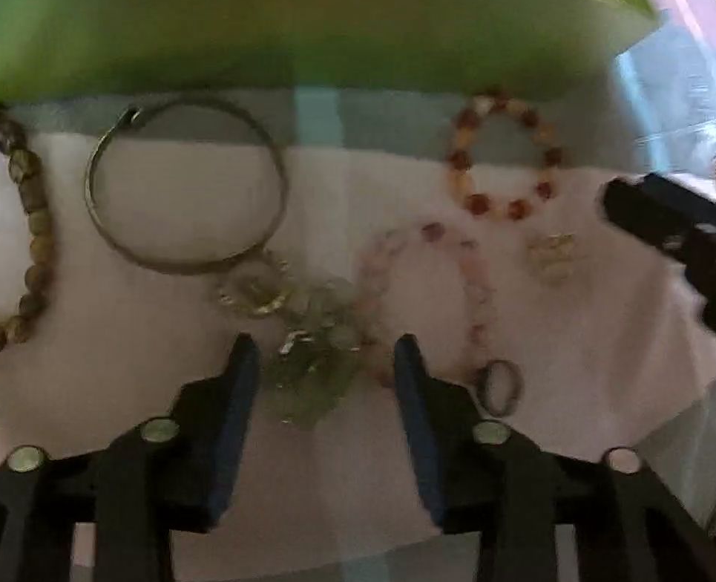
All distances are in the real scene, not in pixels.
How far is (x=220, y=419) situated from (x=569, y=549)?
0.171m

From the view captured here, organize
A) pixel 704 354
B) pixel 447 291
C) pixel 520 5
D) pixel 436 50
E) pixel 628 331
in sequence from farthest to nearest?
pixel 704 354
pixel 628 331
pixel 447 291
pixel 436 50
pixel 520 5

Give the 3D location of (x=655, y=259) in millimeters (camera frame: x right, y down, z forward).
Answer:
(159, -11, 206)

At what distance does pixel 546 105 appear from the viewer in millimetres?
189

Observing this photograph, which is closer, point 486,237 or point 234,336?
point 234,336

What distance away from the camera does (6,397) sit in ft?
0.322

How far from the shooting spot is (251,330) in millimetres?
129

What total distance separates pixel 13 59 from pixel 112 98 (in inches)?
1.49

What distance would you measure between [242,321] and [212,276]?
1.5 centimetres

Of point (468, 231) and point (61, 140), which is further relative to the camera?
point (468, 231)

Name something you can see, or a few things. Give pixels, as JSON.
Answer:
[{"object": "pink bead bracelet", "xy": [435, 294]}, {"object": "small ring", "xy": [500, 387]}, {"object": "metal bangle", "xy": [186, 194]}]

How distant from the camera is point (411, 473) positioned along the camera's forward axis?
0.464 feet

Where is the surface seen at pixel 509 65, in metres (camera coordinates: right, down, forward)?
(0.059, -0.083, 0.151)

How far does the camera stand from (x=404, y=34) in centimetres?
12.1

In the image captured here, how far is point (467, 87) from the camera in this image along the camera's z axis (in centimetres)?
16.4

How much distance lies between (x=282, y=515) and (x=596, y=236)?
171 mm

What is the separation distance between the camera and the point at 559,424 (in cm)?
16.7

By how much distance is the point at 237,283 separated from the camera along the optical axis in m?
0.129
